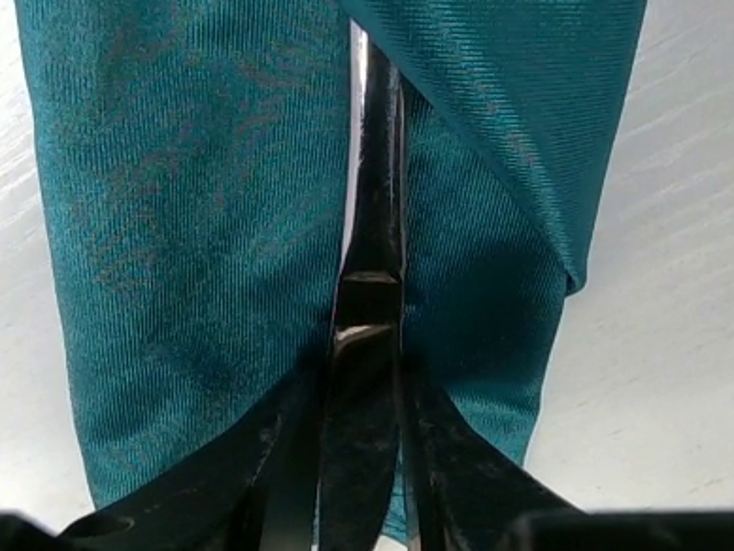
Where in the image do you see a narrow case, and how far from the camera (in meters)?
[195,180], 0.130 meters

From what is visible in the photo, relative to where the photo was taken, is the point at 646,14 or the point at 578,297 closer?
the point at 646,14

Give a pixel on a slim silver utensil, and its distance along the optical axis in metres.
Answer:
(374, 197), 0.130 metres

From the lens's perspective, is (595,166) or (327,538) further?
(327,538)

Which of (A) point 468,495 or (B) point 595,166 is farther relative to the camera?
(B) point 595,166

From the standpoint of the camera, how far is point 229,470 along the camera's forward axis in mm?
90

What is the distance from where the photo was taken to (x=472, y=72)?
114 millimetres

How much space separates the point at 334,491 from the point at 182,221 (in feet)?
0.203

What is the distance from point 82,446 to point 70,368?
0.064 feet

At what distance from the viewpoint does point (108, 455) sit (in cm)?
15.4

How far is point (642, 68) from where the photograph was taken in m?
0.123

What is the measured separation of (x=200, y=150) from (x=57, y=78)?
0.080 feet

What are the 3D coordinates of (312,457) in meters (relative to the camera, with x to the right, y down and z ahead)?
(-0.010, 0.035, 0.142)

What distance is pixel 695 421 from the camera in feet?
0.545

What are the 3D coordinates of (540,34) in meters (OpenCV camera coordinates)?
(0.026, -0.037, 0.113)

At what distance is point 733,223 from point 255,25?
0.310ft

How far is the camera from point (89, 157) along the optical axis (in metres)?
0.124

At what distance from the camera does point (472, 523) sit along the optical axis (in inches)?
2.75

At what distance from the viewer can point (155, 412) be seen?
15.0 centimetres
